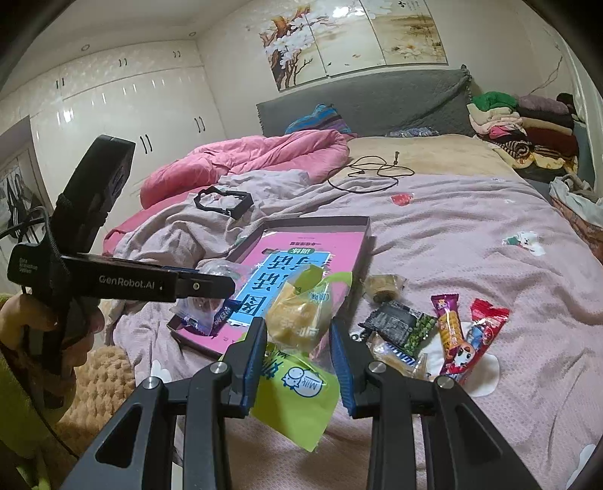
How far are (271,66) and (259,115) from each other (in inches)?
25.43

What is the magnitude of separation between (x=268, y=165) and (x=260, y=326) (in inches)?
36.64

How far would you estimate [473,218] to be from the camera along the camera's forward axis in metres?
0.346

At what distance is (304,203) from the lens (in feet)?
1.791

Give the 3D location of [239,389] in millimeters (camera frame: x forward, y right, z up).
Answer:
(70, -21, -44)

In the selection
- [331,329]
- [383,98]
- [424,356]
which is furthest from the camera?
[383,98]

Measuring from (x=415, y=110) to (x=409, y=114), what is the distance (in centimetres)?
6.6

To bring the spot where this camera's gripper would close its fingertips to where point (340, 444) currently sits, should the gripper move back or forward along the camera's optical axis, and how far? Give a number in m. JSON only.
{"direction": "forward", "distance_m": 0.021}

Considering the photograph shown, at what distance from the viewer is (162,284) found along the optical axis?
117 mm

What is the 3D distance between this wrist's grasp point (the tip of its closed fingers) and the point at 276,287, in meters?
0.216

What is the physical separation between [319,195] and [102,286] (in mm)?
566

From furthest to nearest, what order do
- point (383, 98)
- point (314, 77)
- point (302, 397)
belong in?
point (314, 77) > point (383, 98) > point (302, 397)

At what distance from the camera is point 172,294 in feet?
0.400

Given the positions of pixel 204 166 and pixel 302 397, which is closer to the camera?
pixel 302 397

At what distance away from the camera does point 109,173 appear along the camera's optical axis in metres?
0.098

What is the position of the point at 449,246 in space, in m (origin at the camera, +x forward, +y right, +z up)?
(0.306, 0.235, 0.026)

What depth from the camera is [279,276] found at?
36.1 centimetres

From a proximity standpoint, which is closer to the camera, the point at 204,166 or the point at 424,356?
the point at 424,356

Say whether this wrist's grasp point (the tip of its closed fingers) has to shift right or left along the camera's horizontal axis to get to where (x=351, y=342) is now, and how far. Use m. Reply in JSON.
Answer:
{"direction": "right", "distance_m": 0.021}

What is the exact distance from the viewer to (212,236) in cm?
49.5

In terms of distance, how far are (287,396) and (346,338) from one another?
36 mm

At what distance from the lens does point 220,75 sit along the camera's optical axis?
2.142 metres

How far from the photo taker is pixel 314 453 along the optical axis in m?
0.149

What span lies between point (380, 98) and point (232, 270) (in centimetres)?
212.4

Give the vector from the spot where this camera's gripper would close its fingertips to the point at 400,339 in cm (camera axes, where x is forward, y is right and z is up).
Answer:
(6.7, 9.5, -3.5)

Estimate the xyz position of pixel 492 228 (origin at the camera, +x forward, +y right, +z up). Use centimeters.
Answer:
(30.4, 34.7, 6.4)

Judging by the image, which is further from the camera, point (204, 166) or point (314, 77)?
point (314, 77)
